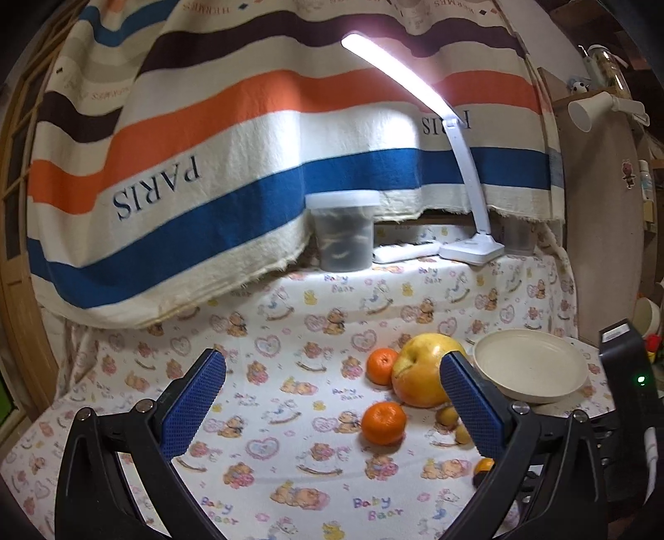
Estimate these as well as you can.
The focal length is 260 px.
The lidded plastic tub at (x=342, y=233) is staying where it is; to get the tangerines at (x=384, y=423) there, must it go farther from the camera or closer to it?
farther

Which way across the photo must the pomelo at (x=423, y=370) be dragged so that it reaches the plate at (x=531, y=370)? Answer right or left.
right

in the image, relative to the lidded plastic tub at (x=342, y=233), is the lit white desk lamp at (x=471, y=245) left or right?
right

